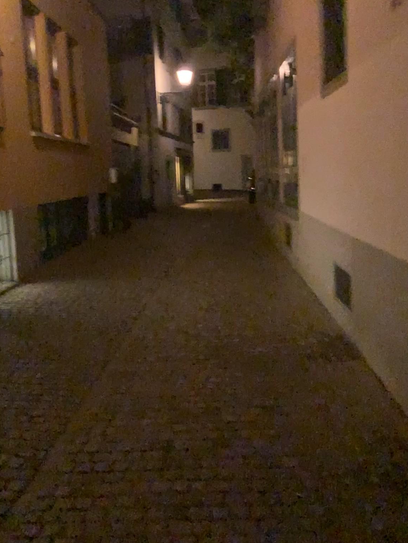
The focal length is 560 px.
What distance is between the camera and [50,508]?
2679 millimetres

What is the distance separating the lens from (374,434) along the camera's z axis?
3.17m

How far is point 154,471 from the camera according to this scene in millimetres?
2945

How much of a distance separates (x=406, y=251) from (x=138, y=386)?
2070 mm

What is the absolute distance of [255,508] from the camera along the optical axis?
2581 mm

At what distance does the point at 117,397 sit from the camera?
12.9 feet

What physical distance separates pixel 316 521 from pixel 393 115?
2.33m

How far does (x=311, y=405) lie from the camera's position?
358cm

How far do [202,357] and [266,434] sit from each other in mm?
1470

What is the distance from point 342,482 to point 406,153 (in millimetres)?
1799

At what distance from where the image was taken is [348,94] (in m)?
4.41

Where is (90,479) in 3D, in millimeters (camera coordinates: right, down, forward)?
(-575, 1053, 2911)

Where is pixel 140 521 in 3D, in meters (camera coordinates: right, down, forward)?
(-0.28, 1.10, 2.55)

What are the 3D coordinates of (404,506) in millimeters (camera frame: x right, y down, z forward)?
(867, 1014, 2515)

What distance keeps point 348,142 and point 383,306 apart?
4.79ft

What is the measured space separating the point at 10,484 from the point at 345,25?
12.9 ft

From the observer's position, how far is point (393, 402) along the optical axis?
357cm

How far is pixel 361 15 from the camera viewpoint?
12.8 ft
